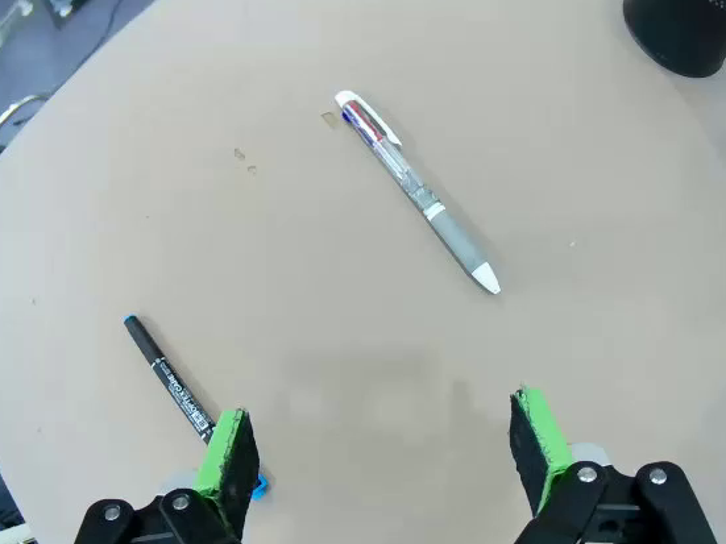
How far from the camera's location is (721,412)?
0.211m

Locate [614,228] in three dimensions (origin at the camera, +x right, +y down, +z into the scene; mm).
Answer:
(137, -24, 235)

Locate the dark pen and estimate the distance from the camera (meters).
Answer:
[171, 381], 0.255 meters

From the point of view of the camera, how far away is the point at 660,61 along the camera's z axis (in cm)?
23.8

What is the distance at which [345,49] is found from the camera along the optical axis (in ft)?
0.897

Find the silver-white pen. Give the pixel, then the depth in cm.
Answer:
(415,190), 24.9 cm

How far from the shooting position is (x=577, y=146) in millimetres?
244

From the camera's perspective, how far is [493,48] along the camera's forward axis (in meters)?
0.259

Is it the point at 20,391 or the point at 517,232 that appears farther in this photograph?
the point at 20,391

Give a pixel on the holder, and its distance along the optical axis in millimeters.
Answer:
(704, 4), 173 millimeters

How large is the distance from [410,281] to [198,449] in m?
0.158

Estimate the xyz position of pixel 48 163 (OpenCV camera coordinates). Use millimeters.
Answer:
(-240, -84, 303)

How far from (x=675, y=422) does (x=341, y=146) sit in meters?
0.246

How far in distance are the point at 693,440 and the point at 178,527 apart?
0.262m

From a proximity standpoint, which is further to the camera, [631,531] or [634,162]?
[634,162]

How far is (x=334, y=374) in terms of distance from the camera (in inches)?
9.85

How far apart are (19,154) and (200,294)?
8.69 inches

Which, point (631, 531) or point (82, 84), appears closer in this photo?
point (631, 531)

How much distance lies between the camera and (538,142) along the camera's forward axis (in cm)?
24.8

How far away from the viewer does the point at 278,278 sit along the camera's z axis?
0.262m
